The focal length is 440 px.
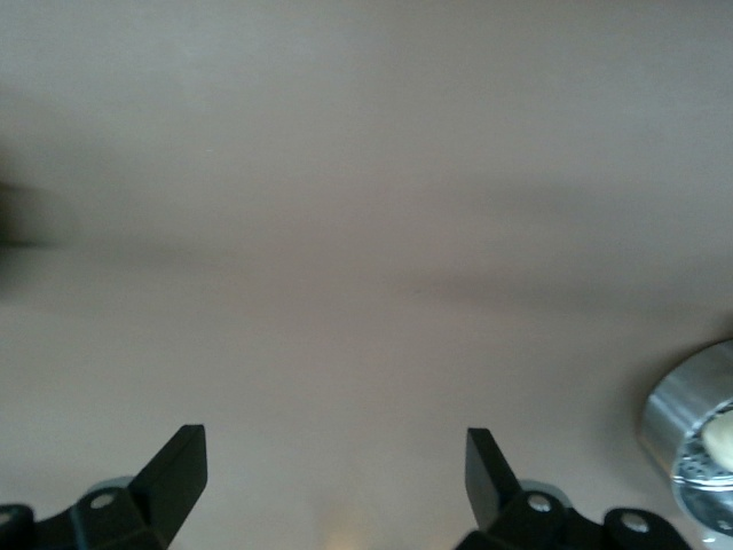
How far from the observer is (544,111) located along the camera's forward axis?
1.439 ft

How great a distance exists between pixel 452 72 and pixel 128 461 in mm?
667

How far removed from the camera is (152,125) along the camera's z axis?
46.4cm

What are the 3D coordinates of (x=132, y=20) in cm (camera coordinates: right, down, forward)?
(-23.2, -25.1, 42.9)

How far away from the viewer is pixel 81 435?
62.4cm

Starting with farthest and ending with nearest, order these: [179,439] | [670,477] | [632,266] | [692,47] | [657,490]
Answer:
[657,490] > [670,477] > [632,266] > [692,47] > [179,439]

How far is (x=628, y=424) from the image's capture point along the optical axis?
569 millimetres

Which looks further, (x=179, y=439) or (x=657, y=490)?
(x=657, y=490)

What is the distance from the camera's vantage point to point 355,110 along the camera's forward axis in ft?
1.467

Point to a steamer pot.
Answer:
(699, 440)

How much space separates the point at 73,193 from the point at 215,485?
0.440 meters

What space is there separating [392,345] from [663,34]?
1.371ft

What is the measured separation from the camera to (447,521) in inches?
25.49

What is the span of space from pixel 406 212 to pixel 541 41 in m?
0.207

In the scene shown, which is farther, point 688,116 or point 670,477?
point 670,477

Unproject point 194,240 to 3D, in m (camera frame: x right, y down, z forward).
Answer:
(-0.202, -0.042, 0.508)

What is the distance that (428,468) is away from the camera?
0.612 m

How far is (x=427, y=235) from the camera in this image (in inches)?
19.33
